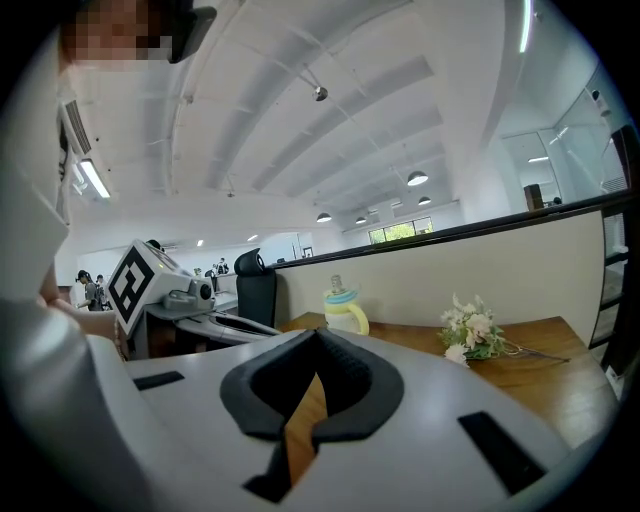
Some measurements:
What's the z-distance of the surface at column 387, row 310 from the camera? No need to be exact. 50 cm
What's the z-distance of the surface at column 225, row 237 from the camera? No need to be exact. 438 cm
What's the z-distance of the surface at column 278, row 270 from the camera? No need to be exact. 96 cm
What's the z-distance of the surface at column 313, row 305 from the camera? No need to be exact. 76 cm
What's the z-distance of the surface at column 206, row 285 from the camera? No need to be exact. 16 cm
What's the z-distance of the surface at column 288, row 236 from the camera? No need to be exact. 544 cm
